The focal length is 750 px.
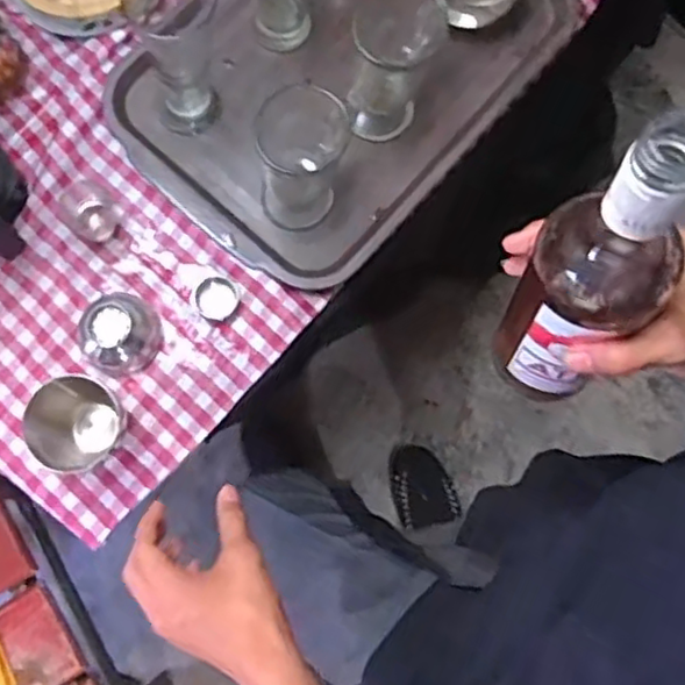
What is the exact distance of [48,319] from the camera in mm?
658

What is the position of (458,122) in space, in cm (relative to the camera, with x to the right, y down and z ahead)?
(11.0, -21.3, 72.9)

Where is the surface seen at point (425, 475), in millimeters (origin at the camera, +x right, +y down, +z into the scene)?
(135, 223, 1320)

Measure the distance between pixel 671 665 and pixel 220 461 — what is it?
1093 millimetres

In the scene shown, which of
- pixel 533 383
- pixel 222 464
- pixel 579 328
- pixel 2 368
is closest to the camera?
pixel 579 328

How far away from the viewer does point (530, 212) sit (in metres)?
1.469

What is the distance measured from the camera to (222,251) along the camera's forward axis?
678 mm

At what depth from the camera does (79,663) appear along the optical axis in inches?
34.11

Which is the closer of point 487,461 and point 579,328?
point 579,328

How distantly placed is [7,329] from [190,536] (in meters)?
0.712

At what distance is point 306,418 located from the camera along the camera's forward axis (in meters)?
1.332

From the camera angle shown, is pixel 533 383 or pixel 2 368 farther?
pixel 2 368

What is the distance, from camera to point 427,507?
128.4cm

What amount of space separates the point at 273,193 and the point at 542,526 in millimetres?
379

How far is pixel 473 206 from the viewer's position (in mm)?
1448

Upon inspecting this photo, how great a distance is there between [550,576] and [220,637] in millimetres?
201

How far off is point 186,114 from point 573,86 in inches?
39.94

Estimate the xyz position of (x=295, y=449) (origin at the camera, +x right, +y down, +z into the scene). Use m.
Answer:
(-0.085, 0.184, 1.312)

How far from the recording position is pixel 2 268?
0.655m

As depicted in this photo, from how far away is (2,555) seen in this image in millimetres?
880

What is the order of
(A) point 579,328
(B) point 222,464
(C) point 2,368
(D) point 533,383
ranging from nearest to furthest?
(A) point 579,328 → (D) point 533,383 → (C) point 2,368 → (B) point 222,464

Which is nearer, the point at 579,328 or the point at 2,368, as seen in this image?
the point at 579,328

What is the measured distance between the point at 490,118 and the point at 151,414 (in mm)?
429
